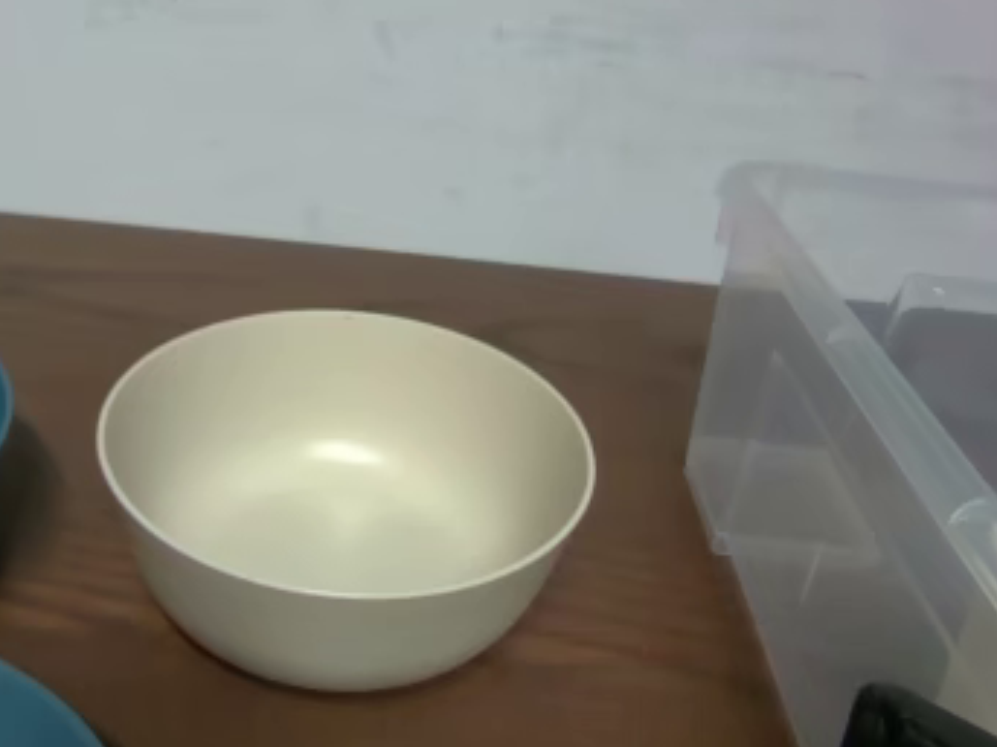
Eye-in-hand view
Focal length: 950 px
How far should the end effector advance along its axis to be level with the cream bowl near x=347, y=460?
27 cm
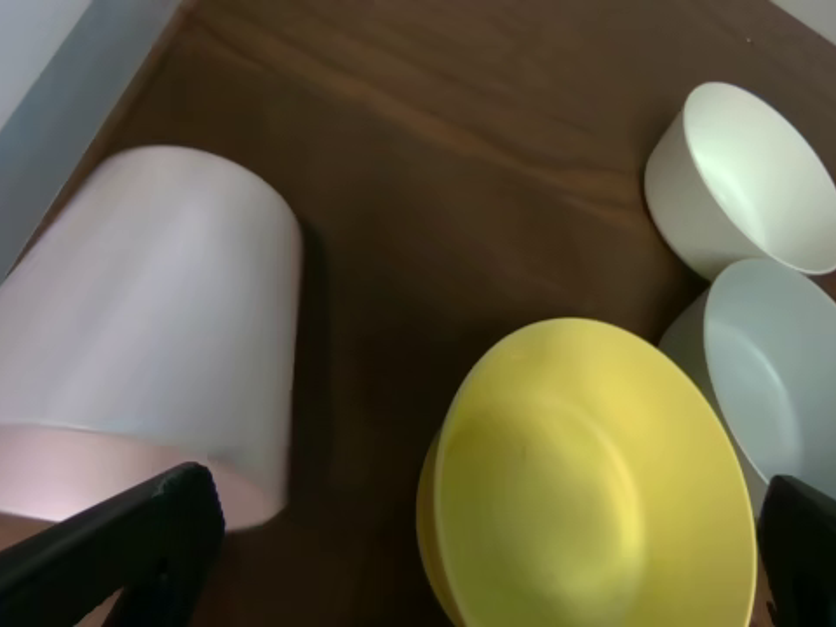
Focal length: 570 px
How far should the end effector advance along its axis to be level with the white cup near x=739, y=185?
28 cm
